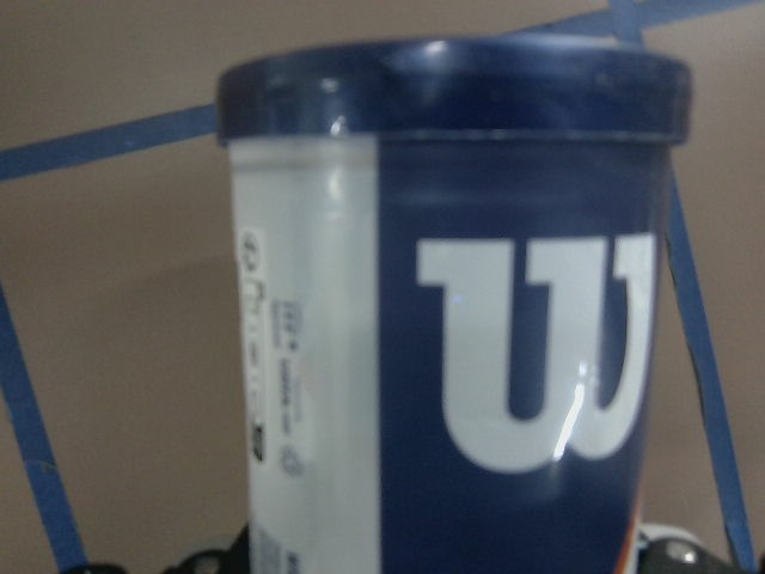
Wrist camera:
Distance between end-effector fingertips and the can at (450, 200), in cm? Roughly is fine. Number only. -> 11
